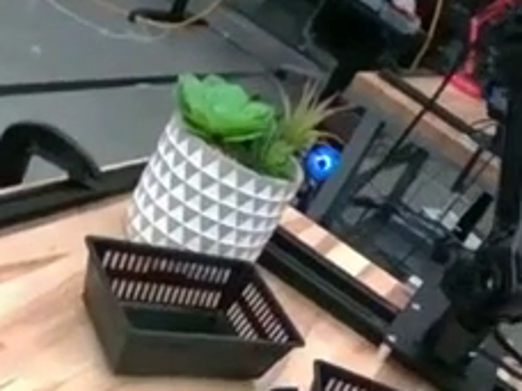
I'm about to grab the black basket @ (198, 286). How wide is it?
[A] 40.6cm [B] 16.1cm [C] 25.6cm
B
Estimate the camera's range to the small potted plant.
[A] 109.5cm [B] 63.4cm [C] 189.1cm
B
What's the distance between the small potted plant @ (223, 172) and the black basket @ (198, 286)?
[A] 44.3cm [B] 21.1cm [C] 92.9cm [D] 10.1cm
D
